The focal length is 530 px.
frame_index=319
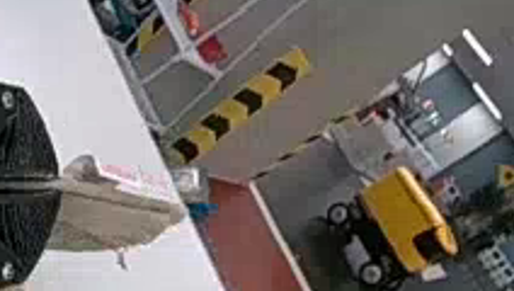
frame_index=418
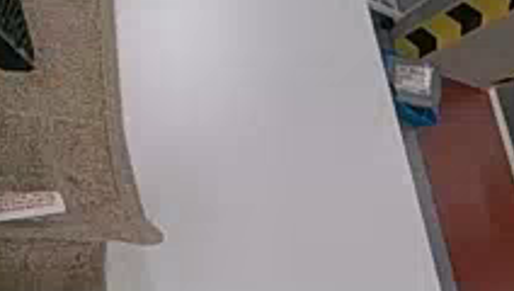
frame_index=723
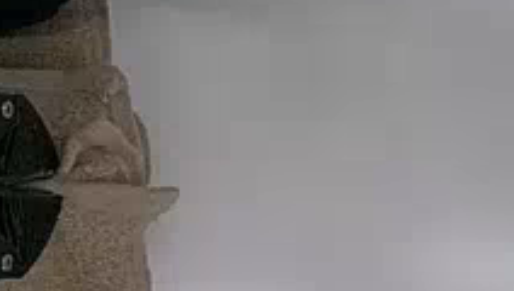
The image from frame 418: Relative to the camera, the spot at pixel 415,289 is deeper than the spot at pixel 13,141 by 0.15 m.
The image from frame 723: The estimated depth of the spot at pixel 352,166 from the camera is 0.40 m.
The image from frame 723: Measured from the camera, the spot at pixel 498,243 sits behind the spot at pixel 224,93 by 0.21 m.
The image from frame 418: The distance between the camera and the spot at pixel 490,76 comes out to 2.62 m.
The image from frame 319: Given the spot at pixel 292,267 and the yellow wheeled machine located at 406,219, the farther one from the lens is the yellow wheeled machine located at 406,219.
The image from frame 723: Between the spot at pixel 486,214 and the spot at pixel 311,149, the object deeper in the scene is the spot at pixel 486,214.
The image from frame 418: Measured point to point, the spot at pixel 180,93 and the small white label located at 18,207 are 0.12 m apart.
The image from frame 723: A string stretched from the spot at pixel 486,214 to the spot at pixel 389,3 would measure 0.25 m.
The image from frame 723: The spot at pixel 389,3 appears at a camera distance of 0.39 m.
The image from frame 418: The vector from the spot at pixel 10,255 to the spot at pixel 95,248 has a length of 0.04 m.
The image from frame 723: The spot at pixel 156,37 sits 0.30 m from the camera.
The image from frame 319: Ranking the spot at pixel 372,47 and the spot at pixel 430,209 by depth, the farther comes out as the spot at pixel 430,209.
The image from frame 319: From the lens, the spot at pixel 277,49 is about 2.32 m away.
